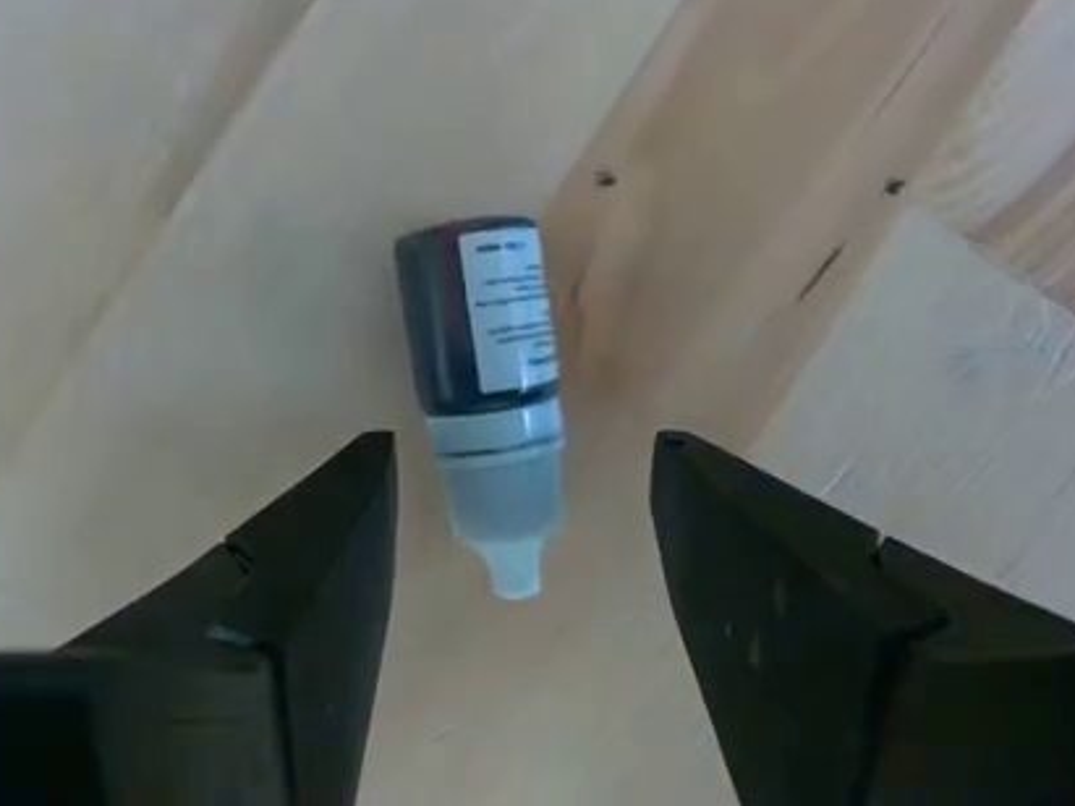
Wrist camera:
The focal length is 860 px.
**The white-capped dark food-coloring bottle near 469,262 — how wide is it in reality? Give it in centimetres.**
1.6 centimetres

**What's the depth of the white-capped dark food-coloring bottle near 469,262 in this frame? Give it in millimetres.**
103 millimetres

